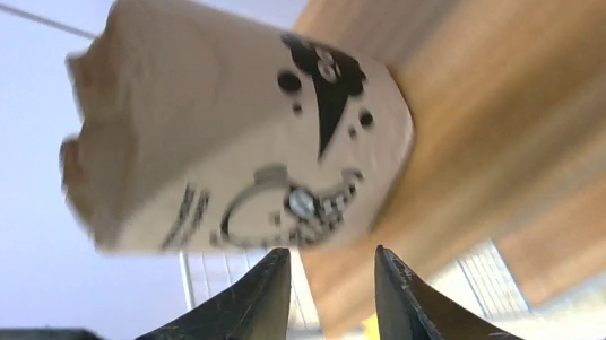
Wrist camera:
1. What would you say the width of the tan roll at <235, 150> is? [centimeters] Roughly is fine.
12
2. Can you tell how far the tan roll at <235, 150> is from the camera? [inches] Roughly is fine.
6
